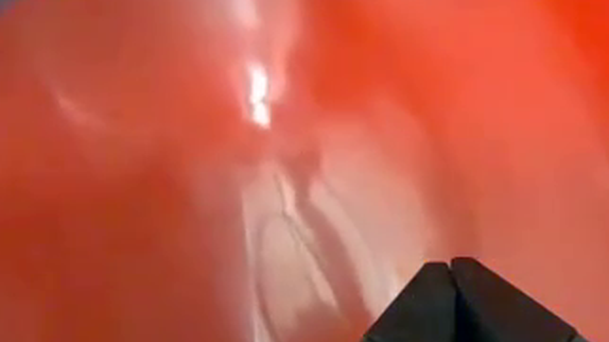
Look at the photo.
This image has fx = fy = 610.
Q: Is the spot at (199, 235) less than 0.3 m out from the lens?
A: Yes
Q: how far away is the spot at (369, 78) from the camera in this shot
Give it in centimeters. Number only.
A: 23.7
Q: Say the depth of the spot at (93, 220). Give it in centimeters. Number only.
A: 22.8
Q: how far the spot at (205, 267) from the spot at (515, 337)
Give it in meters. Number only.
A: 0.163
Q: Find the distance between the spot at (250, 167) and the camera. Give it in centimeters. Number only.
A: 23.1
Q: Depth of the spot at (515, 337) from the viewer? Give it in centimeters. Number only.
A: 7.0
